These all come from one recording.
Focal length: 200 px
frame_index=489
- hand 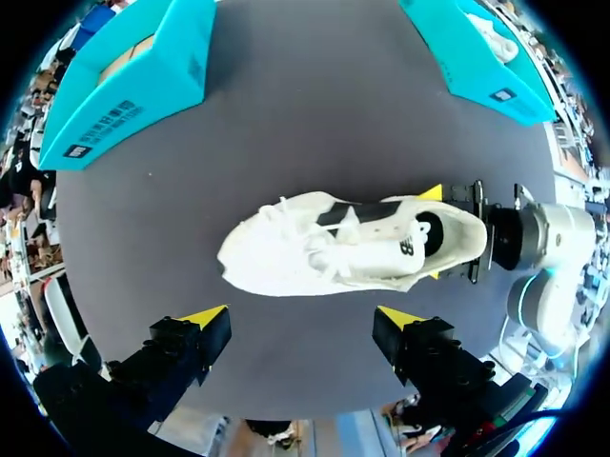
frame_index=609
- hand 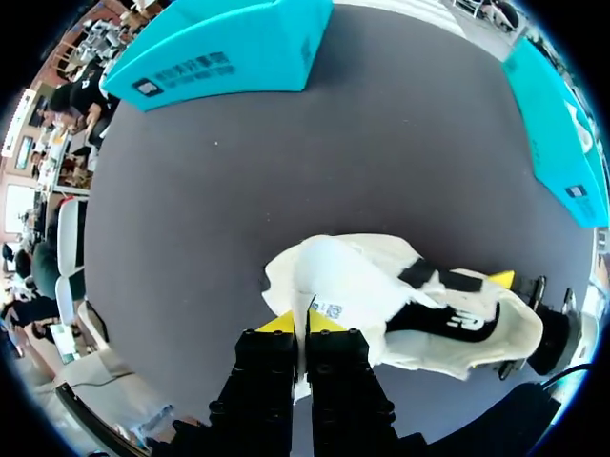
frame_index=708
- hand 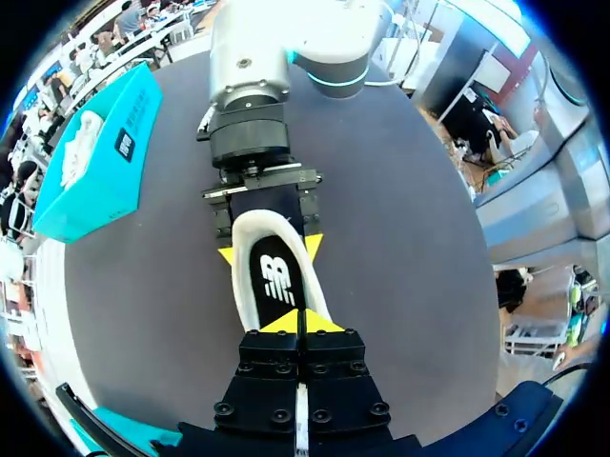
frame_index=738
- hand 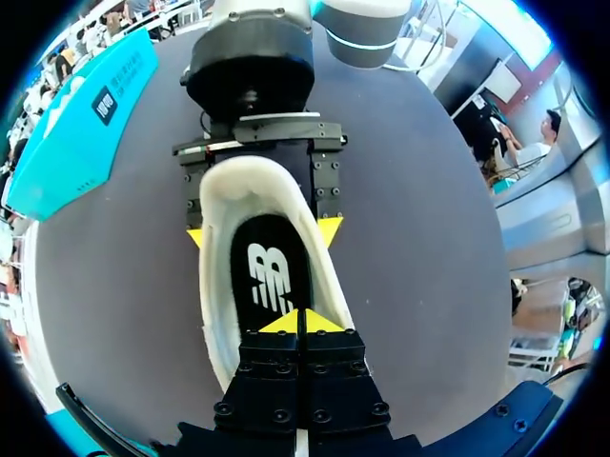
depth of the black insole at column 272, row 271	14.0 cm
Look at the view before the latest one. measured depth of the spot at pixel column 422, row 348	23.6 cm
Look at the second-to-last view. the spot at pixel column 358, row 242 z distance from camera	27.7 cm
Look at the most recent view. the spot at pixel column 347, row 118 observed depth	24.8 cm
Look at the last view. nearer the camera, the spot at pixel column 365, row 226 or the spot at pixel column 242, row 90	the spot at pixel column 242, row 90
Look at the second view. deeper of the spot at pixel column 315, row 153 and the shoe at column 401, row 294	the spot at pixel column 315, row 153
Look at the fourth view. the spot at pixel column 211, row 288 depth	9.9 cm
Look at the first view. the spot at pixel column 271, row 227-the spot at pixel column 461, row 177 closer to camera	the spot at pixel column 271, row 227
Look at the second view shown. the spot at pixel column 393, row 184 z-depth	20.1 cm
